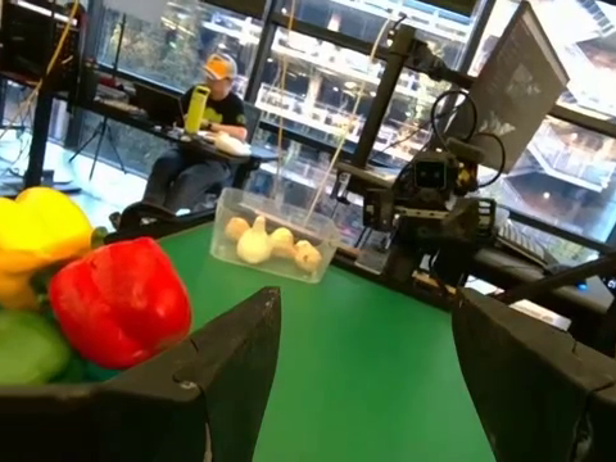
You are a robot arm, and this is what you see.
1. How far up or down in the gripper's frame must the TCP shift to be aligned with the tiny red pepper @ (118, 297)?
Down 0.063 metres.
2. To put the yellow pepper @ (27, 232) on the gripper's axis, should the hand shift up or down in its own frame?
Down.
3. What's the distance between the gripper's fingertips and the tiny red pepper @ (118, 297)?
0.194 metres.
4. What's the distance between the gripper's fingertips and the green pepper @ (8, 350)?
0.238 metres.
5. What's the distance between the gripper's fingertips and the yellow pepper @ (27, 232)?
0.257 metres.
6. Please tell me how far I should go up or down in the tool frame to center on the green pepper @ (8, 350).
Down 0.088 metres.
